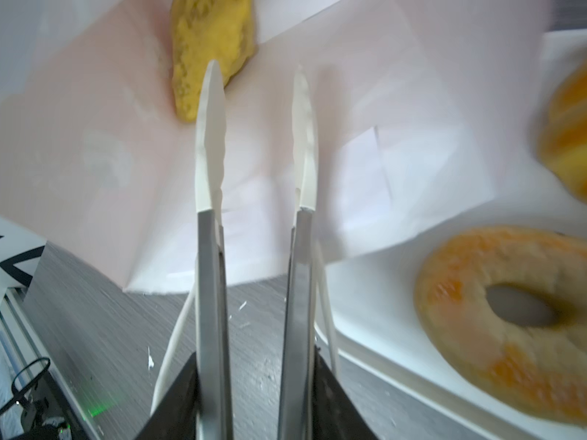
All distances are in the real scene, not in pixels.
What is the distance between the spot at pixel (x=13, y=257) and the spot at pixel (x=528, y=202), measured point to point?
about 69.4 cm

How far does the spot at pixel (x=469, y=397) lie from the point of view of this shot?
about 16.0 cm

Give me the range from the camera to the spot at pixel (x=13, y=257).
about 38.2 cm

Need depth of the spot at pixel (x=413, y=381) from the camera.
about 16.9 cm

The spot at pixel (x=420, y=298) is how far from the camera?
about 15.5 cm

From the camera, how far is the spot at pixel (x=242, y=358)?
about 21.1 cm

